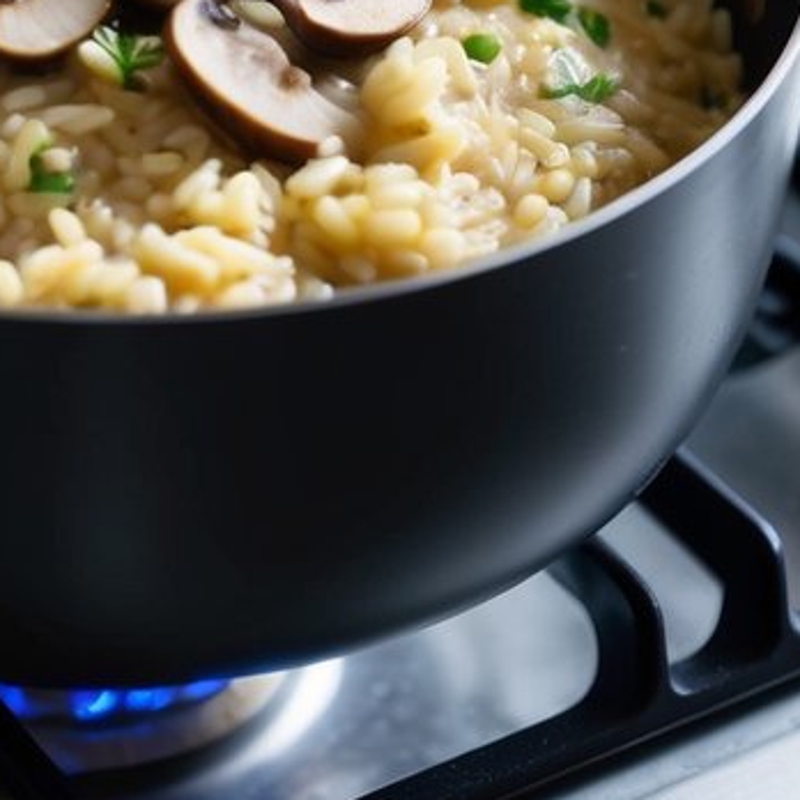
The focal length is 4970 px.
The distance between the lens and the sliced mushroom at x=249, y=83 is 86 cm.
